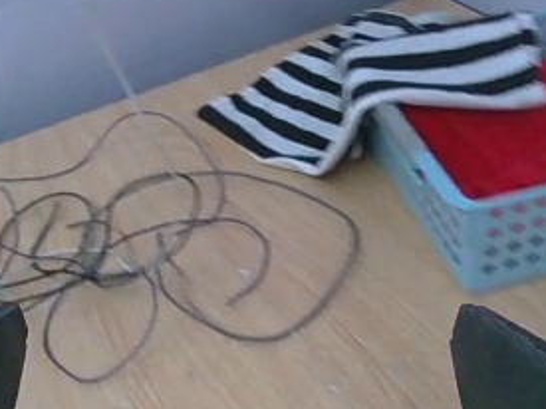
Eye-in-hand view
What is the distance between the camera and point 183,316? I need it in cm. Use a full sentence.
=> Point 183,316 lies at roughly 51.6cm from the camera.
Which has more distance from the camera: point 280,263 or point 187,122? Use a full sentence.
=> As for point 187,122 and point 280,263, the farther away is point 187,122.
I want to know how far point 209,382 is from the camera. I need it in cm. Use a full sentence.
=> The camera is separated from point 209,382 by 46.9cm.
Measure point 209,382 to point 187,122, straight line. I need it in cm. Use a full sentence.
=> Between point 209,382 and point 187,122, the distance is 30.1cm.
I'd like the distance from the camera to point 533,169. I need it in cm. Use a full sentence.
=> The z-distance from the camera to point 533,169 is 51.7cm.
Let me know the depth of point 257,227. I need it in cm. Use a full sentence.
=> The distance between the lens and point 257,227 is 58.1cm.
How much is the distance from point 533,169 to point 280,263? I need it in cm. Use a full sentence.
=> Point 533,169 and point 280,263 sit about 18.2cm from each other.
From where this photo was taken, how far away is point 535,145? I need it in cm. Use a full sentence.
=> The distance from the camera to point 535,145 comes out to 54.5cm.
